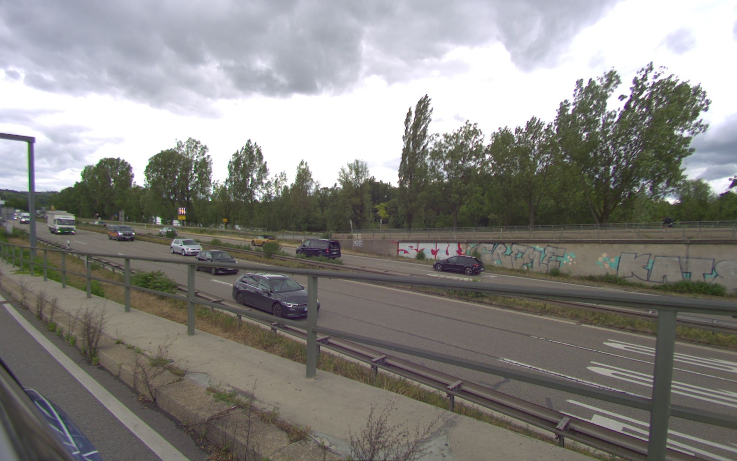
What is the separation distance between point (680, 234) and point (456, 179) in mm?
20829

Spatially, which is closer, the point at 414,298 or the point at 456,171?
the point at 414,298

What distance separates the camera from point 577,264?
30.0 m

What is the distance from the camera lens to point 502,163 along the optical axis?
1580 inches

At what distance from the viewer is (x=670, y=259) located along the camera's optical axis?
26.2m

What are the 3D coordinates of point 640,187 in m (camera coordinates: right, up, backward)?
(26.26, 3.84, -36.27)

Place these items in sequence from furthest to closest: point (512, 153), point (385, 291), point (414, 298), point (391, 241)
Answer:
point (391, 241)
point (512, 153)
point (385, 291)
point (414, 298)

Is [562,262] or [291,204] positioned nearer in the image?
[562,262]

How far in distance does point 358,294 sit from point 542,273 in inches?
726

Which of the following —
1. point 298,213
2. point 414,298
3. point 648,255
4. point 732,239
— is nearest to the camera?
point 414,298

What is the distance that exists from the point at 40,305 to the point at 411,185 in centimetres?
4676

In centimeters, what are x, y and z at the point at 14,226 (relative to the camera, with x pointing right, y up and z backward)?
(-4834, 30, -5309)

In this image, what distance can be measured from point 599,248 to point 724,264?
6931 mm

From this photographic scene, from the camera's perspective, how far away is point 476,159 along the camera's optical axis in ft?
149

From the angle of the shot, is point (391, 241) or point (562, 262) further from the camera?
point (391, 241)

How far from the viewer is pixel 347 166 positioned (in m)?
65.3

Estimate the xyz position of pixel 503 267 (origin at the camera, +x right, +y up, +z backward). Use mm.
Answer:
(12433, -3243, -33738)

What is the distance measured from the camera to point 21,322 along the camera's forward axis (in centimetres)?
686

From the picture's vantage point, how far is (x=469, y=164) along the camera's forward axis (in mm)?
44521

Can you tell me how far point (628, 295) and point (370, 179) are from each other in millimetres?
44403

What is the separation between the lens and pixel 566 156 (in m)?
37.7

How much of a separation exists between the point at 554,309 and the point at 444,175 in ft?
91.8

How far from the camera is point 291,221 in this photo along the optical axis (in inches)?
3106
